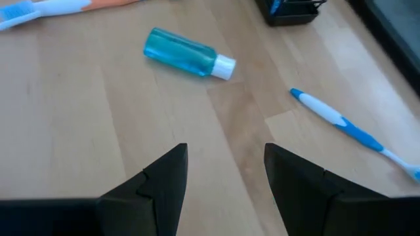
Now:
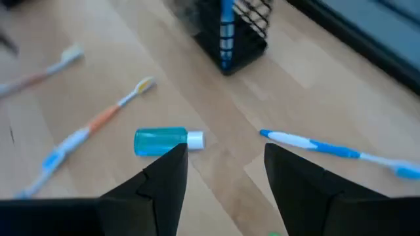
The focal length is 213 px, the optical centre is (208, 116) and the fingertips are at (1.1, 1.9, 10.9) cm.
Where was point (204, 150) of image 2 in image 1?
[227, 84]
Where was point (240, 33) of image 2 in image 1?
out of view
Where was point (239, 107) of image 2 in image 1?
[274, 59]
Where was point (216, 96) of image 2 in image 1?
[253, 38]
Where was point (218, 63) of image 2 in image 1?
[264, 7]
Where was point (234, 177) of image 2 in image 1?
[252, 127]
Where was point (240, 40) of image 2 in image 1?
[292, 2]
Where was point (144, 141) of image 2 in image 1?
[159, 44]
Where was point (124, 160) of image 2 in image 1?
[126, 60]
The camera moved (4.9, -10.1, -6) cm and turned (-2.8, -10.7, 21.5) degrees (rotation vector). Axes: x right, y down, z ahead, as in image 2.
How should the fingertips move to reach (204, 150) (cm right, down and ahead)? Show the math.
In image 1: (227, 84)
Lens distortion: small
With the camera's turn undone = (227, 84) rotated by (2.8, 10.7, -21.5) degrees = (252, 60)
Disparity in y = 60 - 150 = -90 px
Pixels from centre = 60 - 116 = -56 px
Depth = (focal length * move down - pixels from centre * move ahead) / disparity = (213 * (-10.1) - (-56) * (-6)) / (-90) = (-2151.3 - 336) / (-90) = -2487.3 / (-90) = 27.6 cm
Right of the camera = (x - centre x) * depth / focal length = (204 - 208) * 27.6 / 213 = -0.5 cm
Down from the camera = (y - centre y) * depth / focal length = (150 - 116) * 27.6 / 213 = 4.4 cm
From the fingertips = (right, down, depth) - fingertips = (-0.5, 4.4, 27.6) - (1.1, 1.9, 10.9) = (-1.6, 2.5, 16.7) cm
If I closed now, would that point be between the fingertips? no
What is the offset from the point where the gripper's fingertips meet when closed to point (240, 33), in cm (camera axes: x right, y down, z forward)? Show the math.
In image 1: out of view, so can't triangulate
Estimated depth: about 32.3 cm
Right of the camera = (x - centre x) * depth / focal length = (240 - 208) * 32.3 / 213 = 4.9 cm
Down from the camera = (y - centre y) * depth / focal length = (33 - 116) * 32.3 / 213 = -12.6 cm
From the fingertips = (right, down, depth) - fingertips = (4.9, -12.6, 32.3) - (1.1, 1.9, 10.9) = (3.8, -14.5, 21.4) cm
If I closed now, would that point be between the fingertips? no
